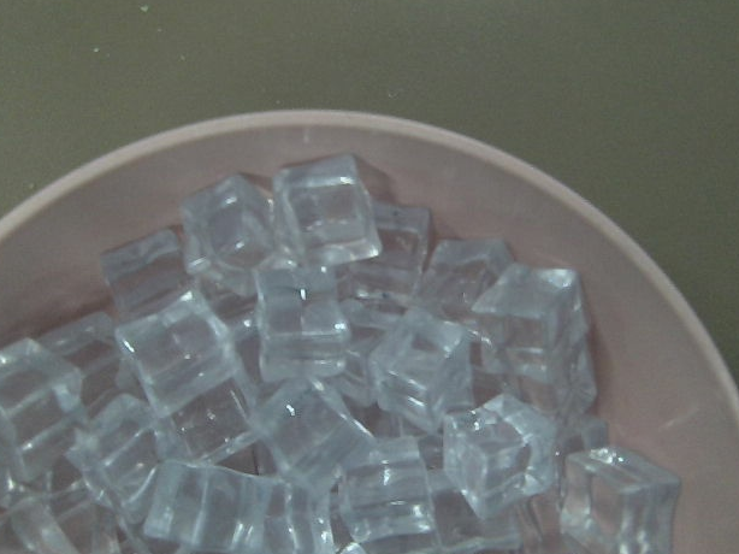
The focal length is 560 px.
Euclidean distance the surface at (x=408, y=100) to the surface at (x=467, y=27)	0.039 m
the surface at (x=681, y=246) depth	0.226 m
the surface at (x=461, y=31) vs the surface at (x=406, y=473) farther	The surface at (x=461, y=31)
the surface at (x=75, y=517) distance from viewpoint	0.147 m
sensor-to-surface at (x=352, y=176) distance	0.140 m
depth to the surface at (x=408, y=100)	0.224 m
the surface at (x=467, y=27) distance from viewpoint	0.228 m
